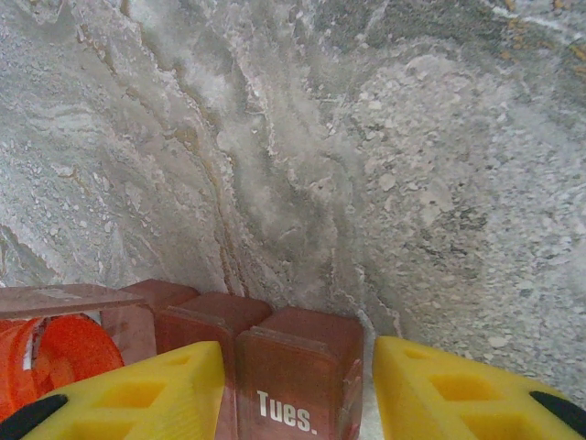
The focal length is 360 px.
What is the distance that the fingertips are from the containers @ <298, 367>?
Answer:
The Euclidean distance from the gripper fingertips to the containers @ <298, 367> is 1.1 centimetres.
